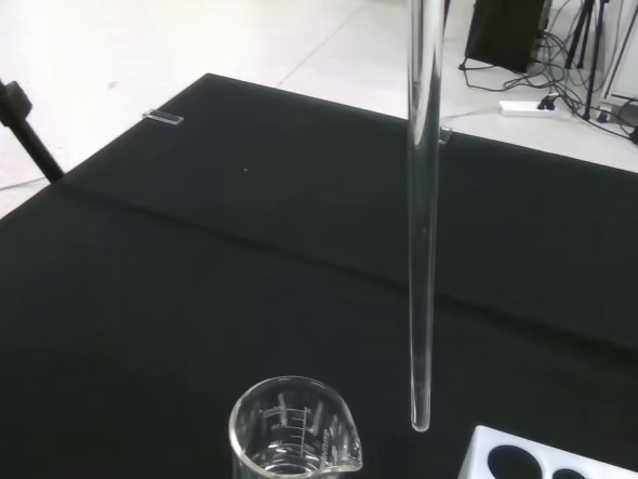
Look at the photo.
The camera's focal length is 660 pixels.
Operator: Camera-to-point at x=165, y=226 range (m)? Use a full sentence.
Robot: The point at x=165, y=226 sits 0.653 m from the camera.
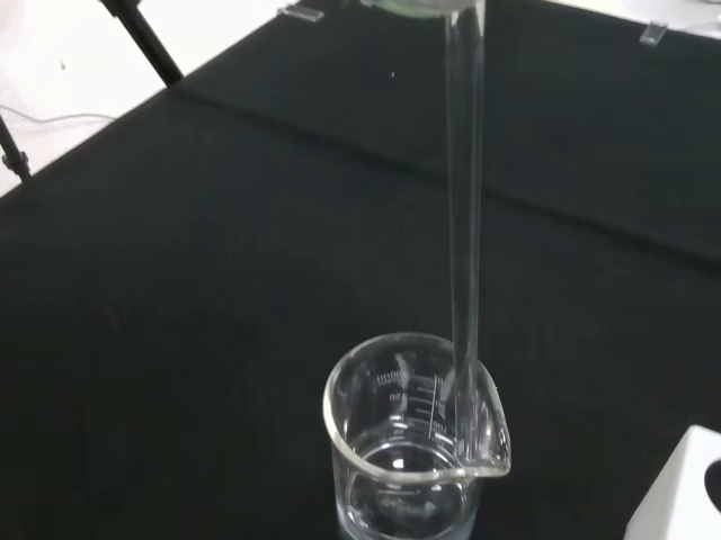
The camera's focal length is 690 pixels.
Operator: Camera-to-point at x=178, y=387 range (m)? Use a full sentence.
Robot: The point at x=178, y=387 sits 0.382 m from the camera.
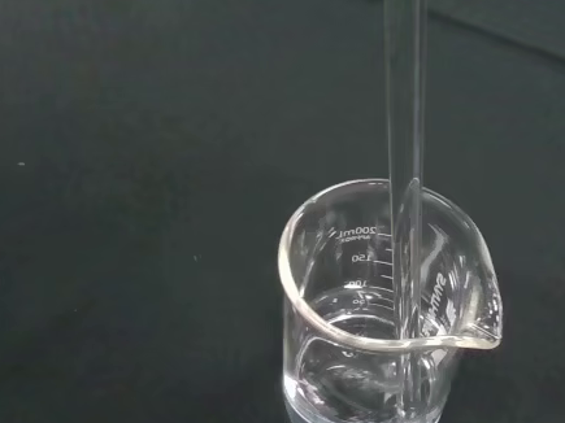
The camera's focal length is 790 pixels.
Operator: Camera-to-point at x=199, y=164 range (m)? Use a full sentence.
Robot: The point at x=199, y=164 sits 0.407 m from the camera.
